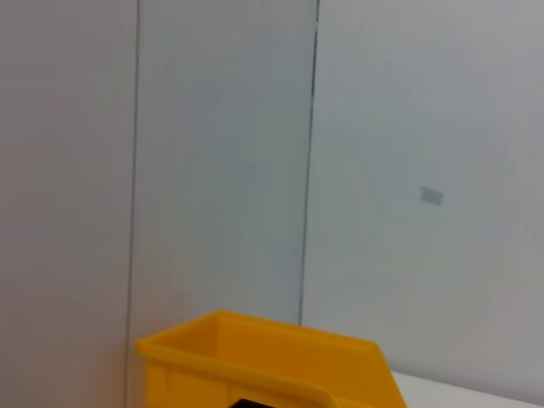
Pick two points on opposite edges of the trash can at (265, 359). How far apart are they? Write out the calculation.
Physical size ≈ 21.7 cm
Opposite edges: (144, 359), (385, 359)
Apparent size = 385 − 144 = 241 px
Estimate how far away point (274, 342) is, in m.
0.523
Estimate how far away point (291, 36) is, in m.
0.737
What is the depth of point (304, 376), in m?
0.510
